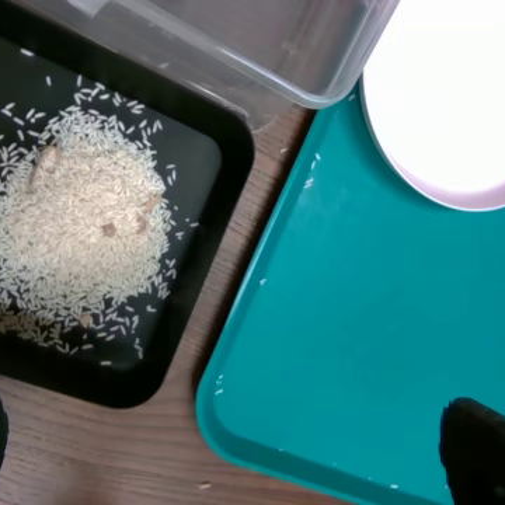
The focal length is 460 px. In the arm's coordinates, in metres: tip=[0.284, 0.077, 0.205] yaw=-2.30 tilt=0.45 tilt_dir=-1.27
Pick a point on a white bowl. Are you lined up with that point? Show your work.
White bowl: at (474, 75)
Where the gripper would land: (146, 281)
Offset right in the image ≈ 0.245 m
Offset up in the image ≈ 0.153 m
Image right, in the arm's axes = (cos(yaw), sin(yaw)) = (cos(-2.30), sin(-2.30)) = (-0.666, -0.746)
Image up, in the arm's axes = (-sin(yaw), cos(yaw)) = (0.746, -0.666)
Move = offset right × image right + offset up × image up = 0.245 × (-0.666, -0.746) + 0.153 × (0.746, -0.666) = (-0.049, -0.285) m
Goal = tip + move = (0.284, 0.077) + (-0.049, -0.285) = (0.235, -0.208) m
Distance to move = √((-0.049)² + (-0.285)²) = 0.289 m
Lined up (within 0.02 m)? 0.289 ≥ 0.02, so no
